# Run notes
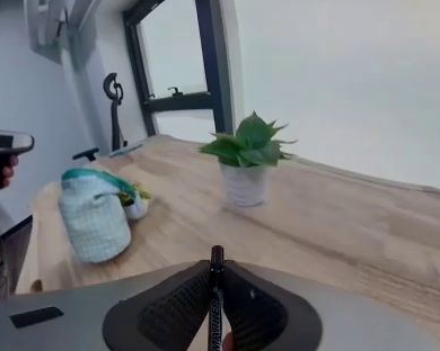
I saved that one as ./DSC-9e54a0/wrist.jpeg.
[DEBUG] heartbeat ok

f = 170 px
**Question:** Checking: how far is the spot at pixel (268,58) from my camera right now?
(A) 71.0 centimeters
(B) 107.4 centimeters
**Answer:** (A)

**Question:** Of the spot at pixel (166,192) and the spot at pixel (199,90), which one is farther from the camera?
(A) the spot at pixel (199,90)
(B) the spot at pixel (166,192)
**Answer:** (A)

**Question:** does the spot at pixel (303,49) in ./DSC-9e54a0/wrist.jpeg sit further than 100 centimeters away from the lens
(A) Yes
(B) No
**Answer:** (B)

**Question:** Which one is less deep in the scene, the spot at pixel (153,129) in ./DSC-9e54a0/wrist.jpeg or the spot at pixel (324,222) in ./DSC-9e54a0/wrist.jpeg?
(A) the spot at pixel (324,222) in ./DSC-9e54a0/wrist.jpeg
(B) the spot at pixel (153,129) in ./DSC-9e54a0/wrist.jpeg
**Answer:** (A)

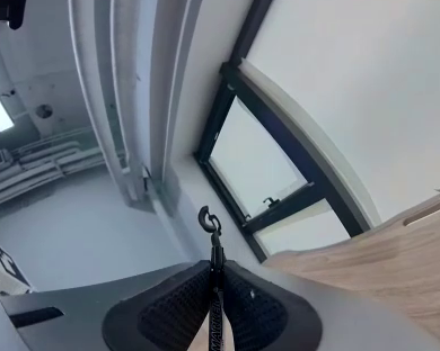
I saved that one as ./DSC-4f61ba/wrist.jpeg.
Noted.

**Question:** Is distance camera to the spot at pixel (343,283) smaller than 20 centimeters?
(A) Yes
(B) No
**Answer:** (B)

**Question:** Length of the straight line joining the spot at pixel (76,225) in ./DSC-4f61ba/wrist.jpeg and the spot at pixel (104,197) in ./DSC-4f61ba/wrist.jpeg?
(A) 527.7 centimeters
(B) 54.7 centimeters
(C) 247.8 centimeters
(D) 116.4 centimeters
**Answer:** (B)

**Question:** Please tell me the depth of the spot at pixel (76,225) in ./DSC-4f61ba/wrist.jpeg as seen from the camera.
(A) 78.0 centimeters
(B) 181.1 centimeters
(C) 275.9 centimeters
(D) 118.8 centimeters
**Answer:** (B)

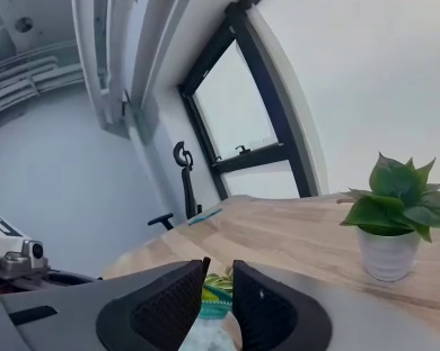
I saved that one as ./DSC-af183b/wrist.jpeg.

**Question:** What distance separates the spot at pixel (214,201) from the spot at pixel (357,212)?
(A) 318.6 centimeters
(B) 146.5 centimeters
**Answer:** (B)

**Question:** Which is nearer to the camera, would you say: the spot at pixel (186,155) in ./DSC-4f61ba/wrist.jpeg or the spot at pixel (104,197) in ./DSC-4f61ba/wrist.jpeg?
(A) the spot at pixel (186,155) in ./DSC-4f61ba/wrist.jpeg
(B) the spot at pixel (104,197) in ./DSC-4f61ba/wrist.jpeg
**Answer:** (A)

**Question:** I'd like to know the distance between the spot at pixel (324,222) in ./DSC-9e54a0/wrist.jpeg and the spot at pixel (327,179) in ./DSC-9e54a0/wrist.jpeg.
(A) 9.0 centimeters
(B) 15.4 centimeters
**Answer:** (B)

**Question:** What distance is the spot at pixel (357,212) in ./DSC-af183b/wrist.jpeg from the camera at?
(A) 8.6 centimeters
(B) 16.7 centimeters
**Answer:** (B)

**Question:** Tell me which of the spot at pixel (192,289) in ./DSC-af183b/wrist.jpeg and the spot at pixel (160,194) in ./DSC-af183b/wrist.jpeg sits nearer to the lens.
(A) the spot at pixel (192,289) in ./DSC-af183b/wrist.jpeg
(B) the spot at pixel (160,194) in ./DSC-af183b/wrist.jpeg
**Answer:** (A)

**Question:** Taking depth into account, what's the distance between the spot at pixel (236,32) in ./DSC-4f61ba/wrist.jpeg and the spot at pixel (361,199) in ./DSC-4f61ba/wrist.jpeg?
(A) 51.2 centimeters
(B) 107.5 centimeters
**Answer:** (B)

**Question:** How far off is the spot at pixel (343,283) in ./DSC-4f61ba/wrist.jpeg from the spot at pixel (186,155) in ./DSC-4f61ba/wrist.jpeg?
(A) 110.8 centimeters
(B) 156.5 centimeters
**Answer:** (B)

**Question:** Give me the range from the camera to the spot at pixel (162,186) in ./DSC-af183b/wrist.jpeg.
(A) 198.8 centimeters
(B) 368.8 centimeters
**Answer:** (A)

